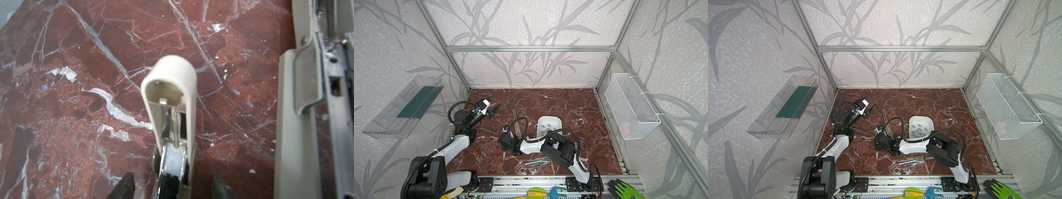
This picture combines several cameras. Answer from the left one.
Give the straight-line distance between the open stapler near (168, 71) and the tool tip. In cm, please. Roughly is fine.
Distance is 7 cm.

